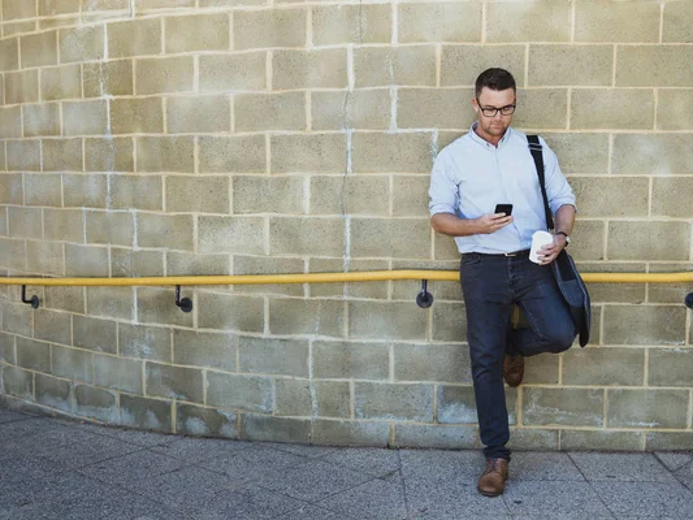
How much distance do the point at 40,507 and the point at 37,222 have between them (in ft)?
7.08

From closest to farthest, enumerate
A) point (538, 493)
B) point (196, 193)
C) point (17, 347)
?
point (538, 493)
point (196, 193)
point (17, 347)

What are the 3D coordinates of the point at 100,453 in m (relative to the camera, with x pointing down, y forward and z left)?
(1.05, 4.56, 1.34)

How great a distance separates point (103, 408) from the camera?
5126 mm

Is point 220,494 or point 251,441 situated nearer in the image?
point 220,494

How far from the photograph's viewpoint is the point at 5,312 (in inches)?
224

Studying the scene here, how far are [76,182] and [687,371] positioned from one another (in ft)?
12.1

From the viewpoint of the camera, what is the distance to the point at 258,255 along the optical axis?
15.1 ft

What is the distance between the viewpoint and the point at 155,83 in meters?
4.73

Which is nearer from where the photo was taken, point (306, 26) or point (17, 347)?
point (306, 26)

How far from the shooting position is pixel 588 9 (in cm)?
420

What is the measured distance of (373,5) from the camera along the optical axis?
14.1 ft

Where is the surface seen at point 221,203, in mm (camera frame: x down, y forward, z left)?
(-313, 4638, 691)

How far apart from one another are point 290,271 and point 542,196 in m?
1.42

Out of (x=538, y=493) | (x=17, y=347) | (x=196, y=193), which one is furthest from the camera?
(x=17, y=347)

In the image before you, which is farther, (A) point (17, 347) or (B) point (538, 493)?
(A) point (17, 347)

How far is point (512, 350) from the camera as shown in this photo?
419 cm

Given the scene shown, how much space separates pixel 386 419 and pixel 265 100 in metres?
1.84

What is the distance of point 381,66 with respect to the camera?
434 centimetres

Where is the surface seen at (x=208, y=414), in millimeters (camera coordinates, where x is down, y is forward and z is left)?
(880, 4784, 787)

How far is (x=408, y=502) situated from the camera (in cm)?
380

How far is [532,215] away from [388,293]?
91cm

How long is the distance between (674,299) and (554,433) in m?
0.94
